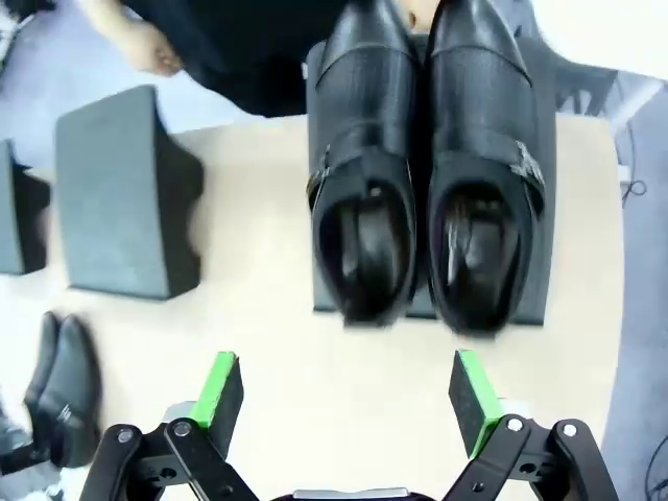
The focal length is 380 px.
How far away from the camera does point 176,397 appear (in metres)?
0.465

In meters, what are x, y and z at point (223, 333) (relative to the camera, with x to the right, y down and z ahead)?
(-0.136, 0.092, 0.446)

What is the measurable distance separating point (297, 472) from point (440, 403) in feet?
0.642

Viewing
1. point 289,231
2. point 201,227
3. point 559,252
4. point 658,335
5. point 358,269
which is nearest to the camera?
point 358,269

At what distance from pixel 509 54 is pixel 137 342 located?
55.8 centimetres

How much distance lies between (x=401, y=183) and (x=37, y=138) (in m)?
2.601

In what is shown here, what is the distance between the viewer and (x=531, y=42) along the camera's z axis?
0.245 meters

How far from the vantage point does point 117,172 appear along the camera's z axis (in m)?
0.387

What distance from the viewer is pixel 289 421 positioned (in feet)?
1.370

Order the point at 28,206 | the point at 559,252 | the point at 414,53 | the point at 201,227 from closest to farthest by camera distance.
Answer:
the point at 414,53
the point at 559,252
the point at 201,227
the point at 28,206

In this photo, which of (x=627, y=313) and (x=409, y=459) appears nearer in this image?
(x=409, y=459)

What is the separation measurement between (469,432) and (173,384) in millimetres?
459

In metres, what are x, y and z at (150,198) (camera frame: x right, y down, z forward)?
(-0.202, -0.065, 0.379)

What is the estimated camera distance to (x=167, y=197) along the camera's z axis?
0.394m

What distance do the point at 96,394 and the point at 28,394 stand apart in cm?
13.4

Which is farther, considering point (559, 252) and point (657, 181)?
point (657, 181)

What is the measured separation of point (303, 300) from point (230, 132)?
23.6 centimetres

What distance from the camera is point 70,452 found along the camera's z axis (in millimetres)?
443

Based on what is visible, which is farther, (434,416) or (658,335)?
(658,335)

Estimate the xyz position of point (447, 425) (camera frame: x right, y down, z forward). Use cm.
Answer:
(12.0, 17.9, 36.6)

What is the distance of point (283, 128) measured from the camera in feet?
1.431

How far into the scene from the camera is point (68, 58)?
5.853ft

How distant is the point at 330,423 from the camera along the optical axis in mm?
404
